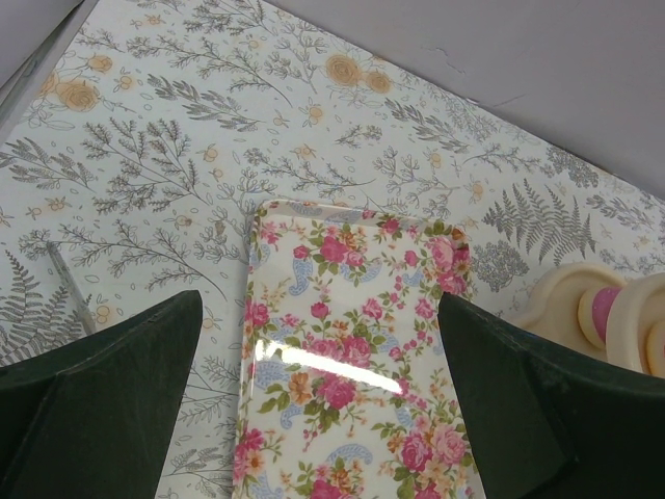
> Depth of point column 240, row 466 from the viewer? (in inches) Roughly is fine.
Close to 12 inches.
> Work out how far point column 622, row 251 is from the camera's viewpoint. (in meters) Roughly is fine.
About 0.49 meters.
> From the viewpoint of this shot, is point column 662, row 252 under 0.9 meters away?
yes
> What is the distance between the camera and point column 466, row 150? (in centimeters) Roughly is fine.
The camera is 46 centimeters from point column 466, row 150.
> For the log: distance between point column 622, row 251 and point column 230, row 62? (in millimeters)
Approximately 500 millimeters.
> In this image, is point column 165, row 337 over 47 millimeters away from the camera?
yes
